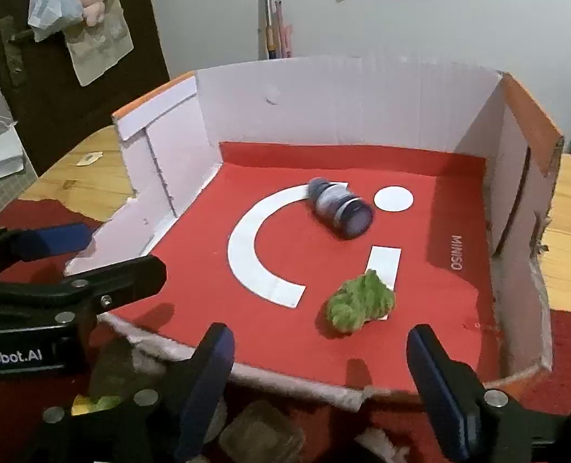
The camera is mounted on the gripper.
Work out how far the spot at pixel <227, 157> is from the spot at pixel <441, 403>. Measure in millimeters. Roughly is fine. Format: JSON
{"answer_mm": 317}
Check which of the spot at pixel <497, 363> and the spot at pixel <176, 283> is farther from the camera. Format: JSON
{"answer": "spot at pixel <176, 283>"}
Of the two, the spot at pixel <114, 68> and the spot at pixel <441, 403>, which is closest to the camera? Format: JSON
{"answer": "spot at pixel <441, 403>"}
